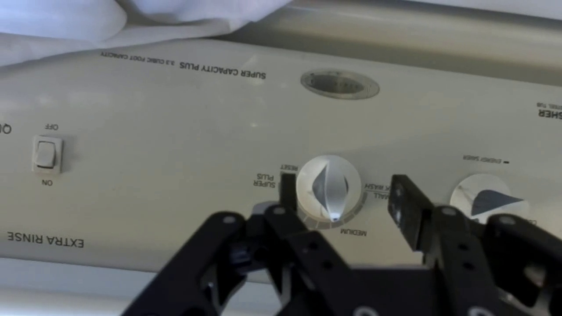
Q: camera to the rocker switch distance pls
(in centimeters) Roughly is fine. Reply in plain English.
A: The rocker switch sits 19 cm from the camera.
